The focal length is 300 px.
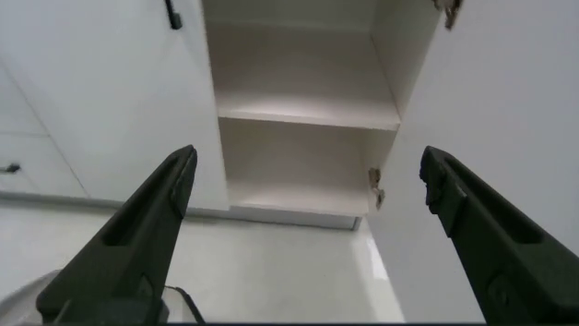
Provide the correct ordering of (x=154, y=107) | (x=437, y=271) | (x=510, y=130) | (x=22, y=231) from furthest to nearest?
(x=22, y=231) > (x=154, y=107) > (x=437, y=271) > (x=510, y=130)

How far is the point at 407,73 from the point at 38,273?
100.7cm

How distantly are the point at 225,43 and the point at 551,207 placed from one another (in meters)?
0.758

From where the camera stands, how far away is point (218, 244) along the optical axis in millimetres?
835

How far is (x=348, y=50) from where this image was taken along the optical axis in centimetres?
80.9

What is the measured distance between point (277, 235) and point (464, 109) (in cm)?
59.3

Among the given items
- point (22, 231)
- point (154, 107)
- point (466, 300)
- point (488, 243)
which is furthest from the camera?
point (22, 231)

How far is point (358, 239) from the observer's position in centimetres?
85.0

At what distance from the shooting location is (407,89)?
1.877 ft

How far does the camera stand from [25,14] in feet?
1.586

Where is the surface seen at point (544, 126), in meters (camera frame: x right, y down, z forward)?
(0.249, -0.035, 0.292)

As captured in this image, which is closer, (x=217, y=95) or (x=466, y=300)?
(x=466, y=300)

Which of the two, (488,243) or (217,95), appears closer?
(488,243)

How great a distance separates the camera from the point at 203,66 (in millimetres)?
521

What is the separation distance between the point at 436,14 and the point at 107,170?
76.3 cm

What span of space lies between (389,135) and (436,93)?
0.194 metres

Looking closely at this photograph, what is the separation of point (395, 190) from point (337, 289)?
1.011 ft

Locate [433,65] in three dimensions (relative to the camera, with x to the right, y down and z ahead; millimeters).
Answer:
(230, -156, 479)

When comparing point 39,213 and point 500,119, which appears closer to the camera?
point 500,119

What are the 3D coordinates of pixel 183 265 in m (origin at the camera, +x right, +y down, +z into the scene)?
(-0.279, 0.271, 0.792)

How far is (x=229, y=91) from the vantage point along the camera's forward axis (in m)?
0.652

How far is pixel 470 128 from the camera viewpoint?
0.396m

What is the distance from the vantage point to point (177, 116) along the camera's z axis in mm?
601
